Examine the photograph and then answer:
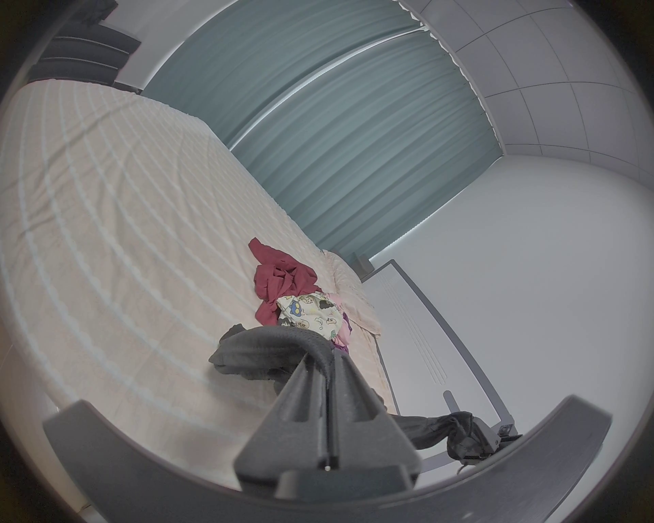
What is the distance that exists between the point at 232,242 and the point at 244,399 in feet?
1.531

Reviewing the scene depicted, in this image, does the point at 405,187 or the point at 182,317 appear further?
the point at 405,187

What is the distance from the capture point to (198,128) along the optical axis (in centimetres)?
85.3

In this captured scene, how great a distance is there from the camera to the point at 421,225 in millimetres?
1743

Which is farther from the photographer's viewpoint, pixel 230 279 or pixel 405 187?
pixel 405 187

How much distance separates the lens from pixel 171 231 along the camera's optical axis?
1.163 feet

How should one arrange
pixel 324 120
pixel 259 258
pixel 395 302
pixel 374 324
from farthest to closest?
pixel 324 120 → pixel 395 302 → pixel 374 324 → pixel 259 258

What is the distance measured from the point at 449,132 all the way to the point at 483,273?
1.549m

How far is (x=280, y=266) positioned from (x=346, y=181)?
1.285 metres

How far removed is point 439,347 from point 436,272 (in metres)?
0.589

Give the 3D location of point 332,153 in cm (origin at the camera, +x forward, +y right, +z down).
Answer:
(147.2, 5.8, -98.9)

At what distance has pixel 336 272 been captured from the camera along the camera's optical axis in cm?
126.0

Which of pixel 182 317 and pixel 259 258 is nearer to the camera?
pixel 182 317

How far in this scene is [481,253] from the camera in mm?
989

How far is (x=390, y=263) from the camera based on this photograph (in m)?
1.606

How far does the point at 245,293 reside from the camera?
46.9 centimetres

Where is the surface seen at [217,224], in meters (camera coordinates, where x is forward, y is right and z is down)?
(0.539, -0.371, -0.125)

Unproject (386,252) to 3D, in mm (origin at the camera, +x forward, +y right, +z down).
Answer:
(1827, 640, -88)

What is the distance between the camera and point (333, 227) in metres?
1.796

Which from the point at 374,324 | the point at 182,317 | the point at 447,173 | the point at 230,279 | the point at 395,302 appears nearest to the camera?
the point at 182,317

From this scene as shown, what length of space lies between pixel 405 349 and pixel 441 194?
1.678 m

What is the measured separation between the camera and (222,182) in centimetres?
74.6

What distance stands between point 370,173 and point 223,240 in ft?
4.922
